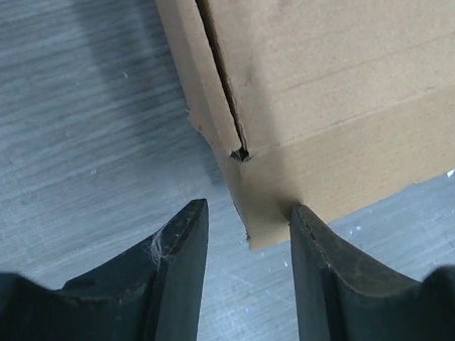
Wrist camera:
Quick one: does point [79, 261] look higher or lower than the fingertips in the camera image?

Lower.

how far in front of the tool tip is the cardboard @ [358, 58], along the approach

1.7 cm.

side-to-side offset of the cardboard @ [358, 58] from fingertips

Right by 3.4 cm.

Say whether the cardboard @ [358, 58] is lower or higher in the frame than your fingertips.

Higher.

